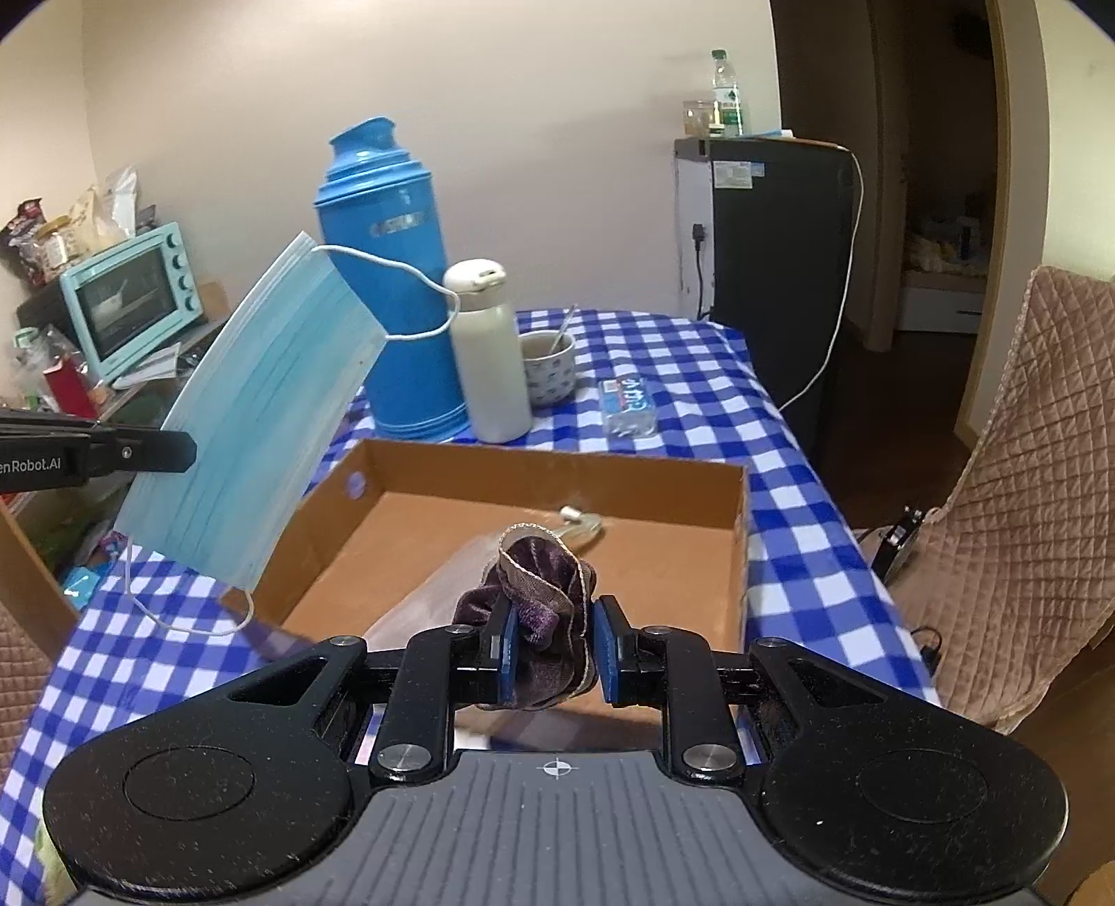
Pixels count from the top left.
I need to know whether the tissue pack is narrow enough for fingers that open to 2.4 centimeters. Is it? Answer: nope
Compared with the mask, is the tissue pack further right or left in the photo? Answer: right
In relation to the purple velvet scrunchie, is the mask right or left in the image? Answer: left
